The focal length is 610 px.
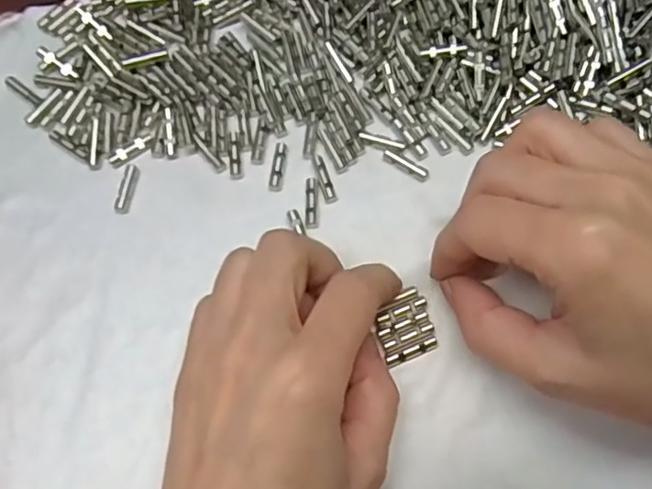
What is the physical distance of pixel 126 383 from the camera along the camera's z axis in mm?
226

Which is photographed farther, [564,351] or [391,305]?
[391,305]

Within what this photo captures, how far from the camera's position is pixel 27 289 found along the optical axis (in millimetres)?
240

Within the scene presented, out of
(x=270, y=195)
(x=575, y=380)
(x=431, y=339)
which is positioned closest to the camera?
(x=575, y=380)

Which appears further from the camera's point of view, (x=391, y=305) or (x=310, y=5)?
(x=310, y=5)

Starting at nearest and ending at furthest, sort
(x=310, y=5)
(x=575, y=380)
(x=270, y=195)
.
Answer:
(x=575, y=380) → (x=270, y=195) → (x=310, y=5)

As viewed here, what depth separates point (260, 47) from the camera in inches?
10.67

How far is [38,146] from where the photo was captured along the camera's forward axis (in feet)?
0.86

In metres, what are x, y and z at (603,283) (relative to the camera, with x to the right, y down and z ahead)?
(0.075, 0.011, 0.163)

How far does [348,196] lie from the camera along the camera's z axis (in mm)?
250

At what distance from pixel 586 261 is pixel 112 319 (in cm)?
16.9

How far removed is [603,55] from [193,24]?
6.95 inches

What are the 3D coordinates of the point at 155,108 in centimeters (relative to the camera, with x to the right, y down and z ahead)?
(-7.2, -5.7, 26.2)

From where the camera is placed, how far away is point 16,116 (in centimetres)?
26.7

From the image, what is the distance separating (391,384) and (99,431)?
10.6 cm

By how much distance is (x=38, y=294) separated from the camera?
0.24 meters

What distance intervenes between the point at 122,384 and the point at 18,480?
46mm

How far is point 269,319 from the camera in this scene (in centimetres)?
18.2

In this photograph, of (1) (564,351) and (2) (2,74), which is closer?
(1) (564,351)

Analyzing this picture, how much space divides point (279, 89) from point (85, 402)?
14.6 cm

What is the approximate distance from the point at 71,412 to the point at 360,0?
20.8 centimetres

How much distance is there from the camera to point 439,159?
0.828 ft

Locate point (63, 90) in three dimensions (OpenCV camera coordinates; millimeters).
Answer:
(-113, -66, 269)
